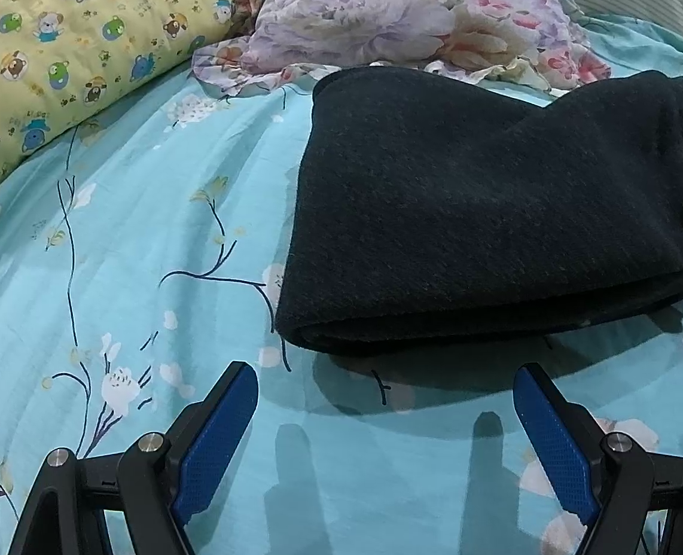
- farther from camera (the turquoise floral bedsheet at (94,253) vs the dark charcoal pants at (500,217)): the turquoise floral bedsheet
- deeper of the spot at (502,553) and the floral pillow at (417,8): the floral pillow at (417,8)
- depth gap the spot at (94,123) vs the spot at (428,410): 17 cm
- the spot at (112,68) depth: 27 cm
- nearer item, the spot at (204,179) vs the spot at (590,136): the spot at (590,136)
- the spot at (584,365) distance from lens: 13 cm
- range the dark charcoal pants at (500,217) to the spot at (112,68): 38 cm
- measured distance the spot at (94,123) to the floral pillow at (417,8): 36 cm
